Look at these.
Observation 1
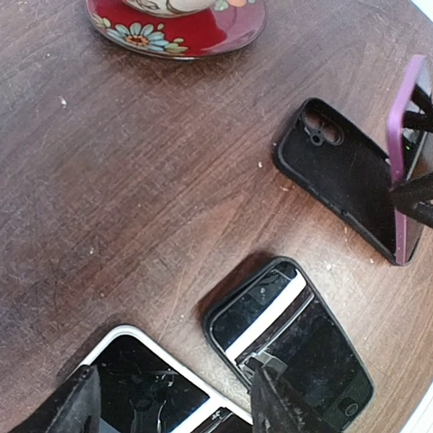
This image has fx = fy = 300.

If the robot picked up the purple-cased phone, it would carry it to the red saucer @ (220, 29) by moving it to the left in the frame.
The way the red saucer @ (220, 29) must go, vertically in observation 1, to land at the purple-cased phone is down.
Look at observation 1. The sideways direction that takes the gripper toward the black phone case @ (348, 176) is right.
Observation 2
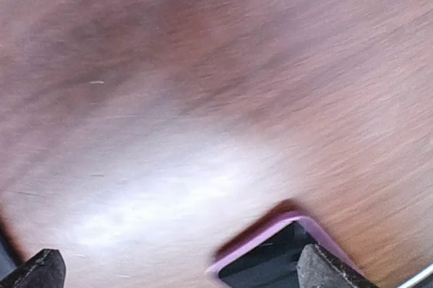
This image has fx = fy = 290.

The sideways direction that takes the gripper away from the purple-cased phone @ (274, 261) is left.
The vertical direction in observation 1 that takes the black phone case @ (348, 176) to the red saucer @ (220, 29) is up.
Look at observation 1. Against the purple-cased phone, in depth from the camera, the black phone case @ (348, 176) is farther.
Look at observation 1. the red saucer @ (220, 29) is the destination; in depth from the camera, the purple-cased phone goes farther
